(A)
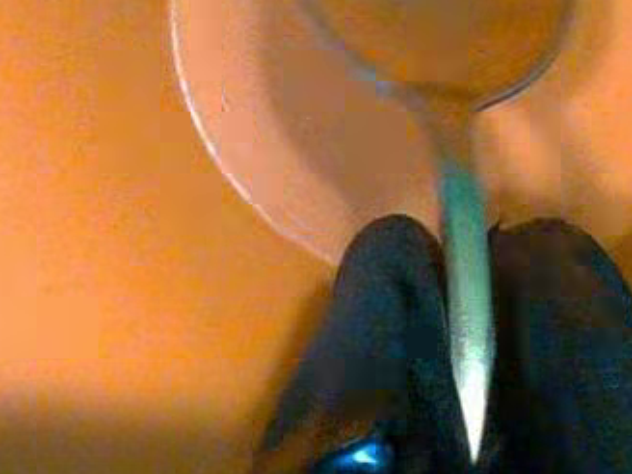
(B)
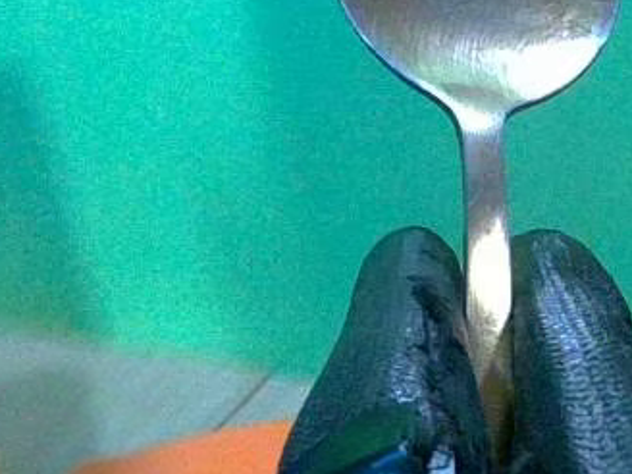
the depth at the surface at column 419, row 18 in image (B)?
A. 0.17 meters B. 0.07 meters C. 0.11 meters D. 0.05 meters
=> C
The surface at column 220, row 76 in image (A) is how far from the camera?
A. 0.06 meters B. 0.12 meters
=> B
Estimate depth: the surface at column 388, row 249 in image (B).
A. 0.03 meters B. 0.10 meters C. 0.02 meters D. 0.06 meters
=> B
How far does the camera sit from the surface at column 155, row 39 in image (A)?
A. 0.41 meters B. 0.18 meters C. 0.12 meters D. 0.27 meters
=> C
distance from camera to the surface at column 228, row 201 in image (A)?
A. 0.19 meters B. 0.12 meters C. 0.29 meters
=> B
